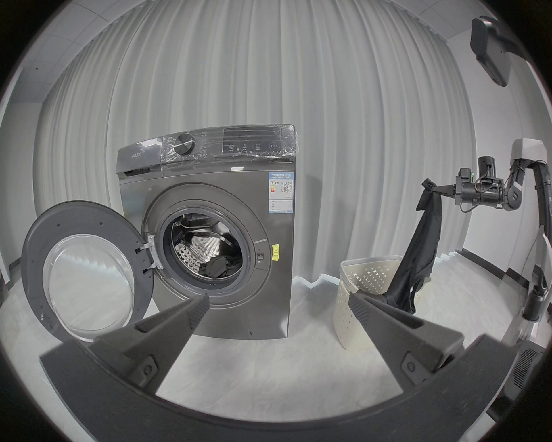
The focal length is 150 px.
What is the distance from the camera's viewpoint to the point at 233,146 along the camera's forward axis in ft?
1.133

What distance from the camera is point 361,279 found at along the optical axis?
0.643m

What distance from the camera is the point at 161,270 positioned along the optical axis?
45.5 centimetres

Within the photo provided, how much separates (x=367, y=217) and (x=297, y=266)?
571mm

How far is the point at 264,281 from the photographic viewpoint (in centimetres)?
47.2

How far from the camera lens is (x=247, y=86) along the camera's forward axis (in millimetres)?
634

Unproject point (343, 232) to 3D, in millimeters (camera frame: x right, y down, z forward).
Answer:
(424, 77, 897)

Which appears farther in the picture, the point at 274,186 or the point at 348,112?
the point at 348,112

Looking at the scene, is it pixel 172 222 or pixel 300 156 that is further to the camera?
pixel 300 156

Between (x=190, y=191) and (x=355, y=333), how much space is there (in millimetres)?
764

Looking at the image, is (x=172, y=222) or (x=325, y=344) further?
(x=325, y=344)

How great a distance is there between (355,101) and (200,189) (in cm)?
93.0

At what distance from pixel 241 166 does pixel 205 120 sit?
0.627m

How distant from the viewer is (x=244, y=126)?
1.124ft

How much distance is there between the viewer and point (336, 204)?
88.2cm

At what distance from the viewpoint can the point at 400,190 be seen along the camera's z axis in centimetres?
80.6

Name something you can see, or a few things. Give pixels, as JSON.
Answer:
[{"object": "cloth", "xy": [422, 252]}]

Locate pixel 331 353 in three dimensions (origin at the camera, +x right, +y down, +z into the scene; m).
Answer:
(0.241, 0.581, 0.493)
